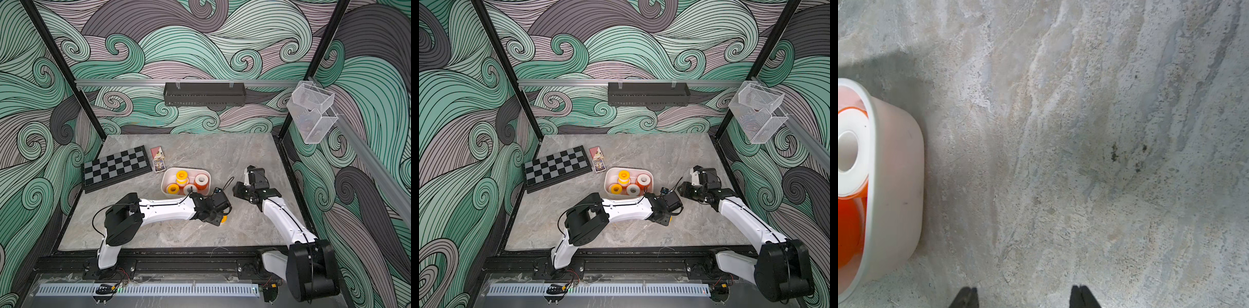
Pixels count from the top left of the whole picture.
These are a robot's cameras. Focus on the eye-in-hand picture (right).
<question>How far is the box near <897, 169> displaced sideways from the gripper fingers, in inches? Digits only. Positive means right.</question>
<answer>-3.8</answer>
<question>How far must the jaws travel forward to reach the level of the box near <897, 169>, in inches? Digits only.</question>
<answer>4.3</answer>
